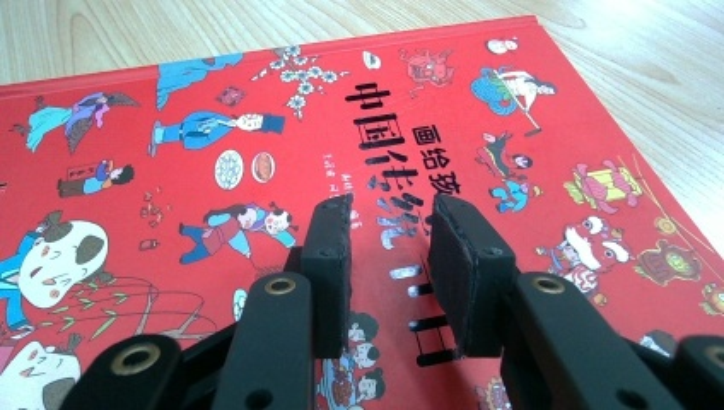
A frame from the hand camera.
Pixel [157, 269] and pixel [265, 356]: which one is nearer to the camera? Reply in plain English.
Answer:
Checking pixel [157, 269] against pixel [265, 356], the one with less depth is pixel [265, 356].
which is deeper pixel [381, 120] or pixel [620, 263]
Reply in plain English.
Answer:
Checking pixel [381, 120] against pixel [620, 263], the farther from the camera turns out to be pixel [381, 120].
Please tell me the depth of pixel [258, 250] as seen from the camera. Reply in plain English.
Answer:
Measured from the camera, pixel [258, 250] is 4.5 in away.
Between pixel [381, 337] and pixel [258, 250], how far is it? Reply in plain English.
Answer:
Pixel [381, 337] lies at a distance from pixel [258, 250] of about 1.8 in.
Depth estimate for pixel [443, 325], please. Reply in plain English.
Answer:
From the look of it, pixel [443, 325] is 4.0 in from the camera.
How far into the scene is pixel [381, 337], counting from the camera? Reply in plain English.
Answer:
Pixel [381, 337] sits 3.9 in from the camera.
